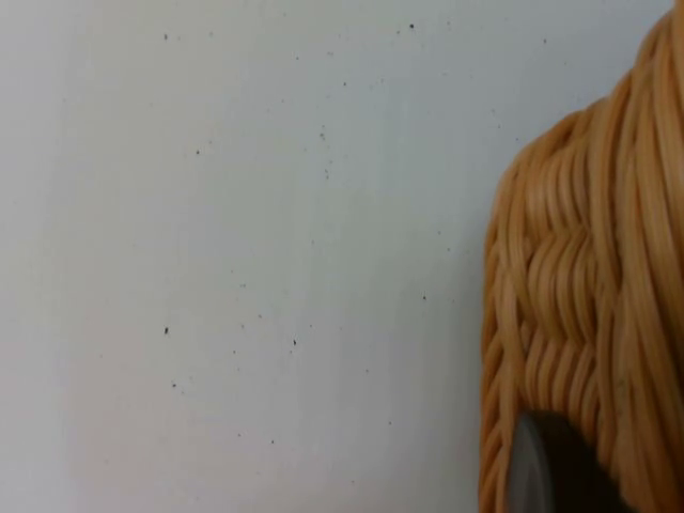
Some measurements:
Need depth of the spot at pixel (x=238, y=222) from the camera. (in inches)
6.8 in
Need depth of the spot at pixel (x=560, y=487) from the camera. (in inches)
3.6 in
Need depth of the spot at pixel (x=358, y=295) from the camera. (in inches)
7.5 in
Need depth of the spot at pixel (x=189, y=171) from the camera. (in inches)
6.6 in
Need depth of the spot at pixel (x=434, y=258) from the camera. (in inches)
8.0 in
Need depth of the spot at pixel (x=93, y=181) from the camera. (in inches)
6.1 in
